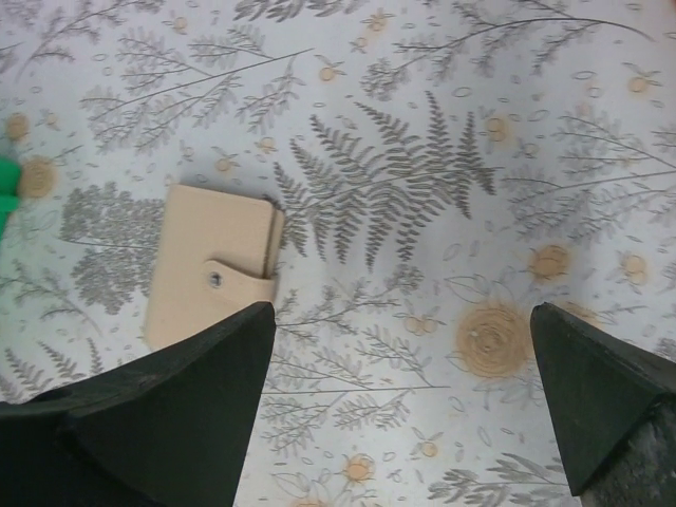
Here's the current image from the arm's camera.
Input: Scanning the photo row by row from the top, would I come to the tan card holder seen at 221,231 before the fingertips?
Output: Yes.
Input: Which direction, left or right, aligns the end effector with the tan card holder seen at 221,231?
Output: Looks like left.
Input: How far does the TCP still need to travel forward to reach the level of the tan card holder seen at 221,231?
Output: 10.9 cm along the approach axis.
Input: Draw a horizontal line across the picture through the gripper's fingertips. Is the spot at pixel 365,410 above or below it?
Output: The spot at pixel 365,410 appears below the gripper's fingertips in the picture.
